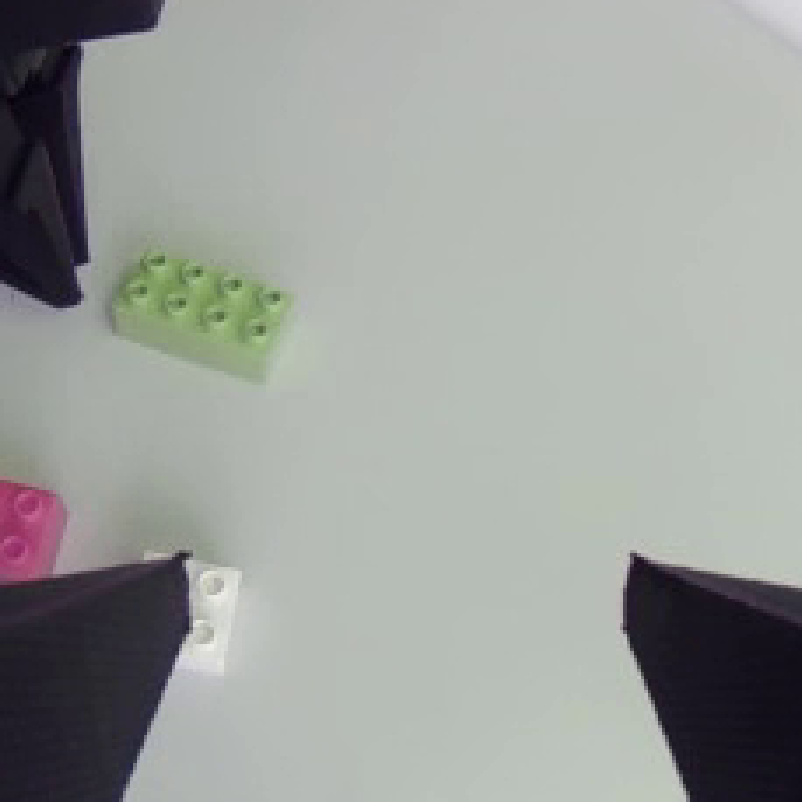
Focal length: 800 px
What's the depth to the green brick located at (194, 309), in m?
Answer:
0.29 meters from the camera.
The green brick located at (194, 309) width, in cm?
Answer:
It's about 3 centimeters across.
